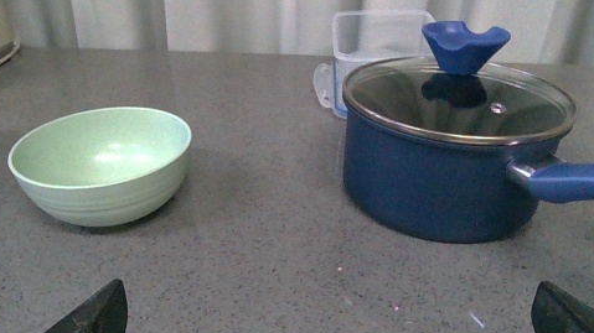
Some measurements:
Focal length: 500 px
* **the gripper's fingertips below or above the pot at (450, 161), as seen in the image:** below
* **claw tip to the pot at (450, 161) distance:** 25.5 cm
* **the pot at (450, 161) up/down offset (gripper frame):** 8.2 cm down
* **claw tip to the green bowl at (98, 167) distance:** 38.1 cm
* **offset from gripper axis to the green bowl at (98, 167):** 17.0 cm left, 13.9 cm down
